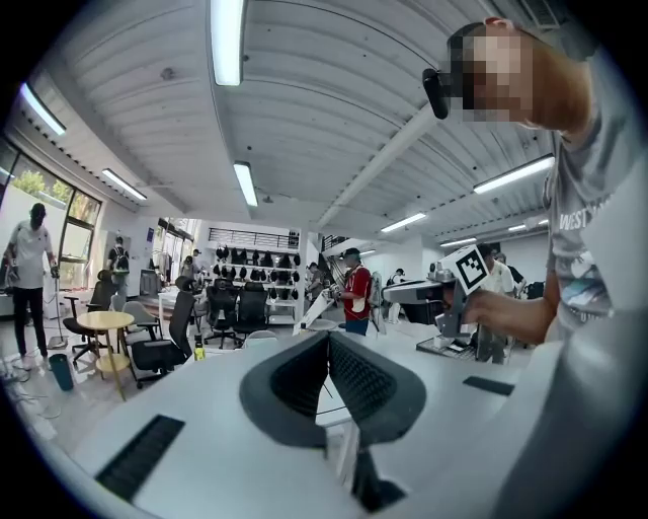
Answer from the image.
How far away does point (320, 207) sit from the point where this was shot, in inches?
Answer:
Point (320, 207) lies at roughly 136.3 in from the camera.
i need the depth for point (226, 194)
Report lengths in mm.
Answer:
The z-distance from the camera to point (226, 194) is 2790 mm.
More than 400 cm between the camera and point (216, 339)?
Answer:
No.
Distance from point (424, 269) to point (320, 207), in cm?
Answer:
The segment joining point (320, 207) and point (424, 269) has a length of 378.7 cm.
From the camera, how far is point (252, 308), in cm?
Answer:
The camera is separated from point (252, 308) by 254.8 cm.
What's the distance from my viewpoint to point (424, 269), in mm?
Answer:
Seen from the camera, point (424, 269) lies at a depth of 4442 mm.
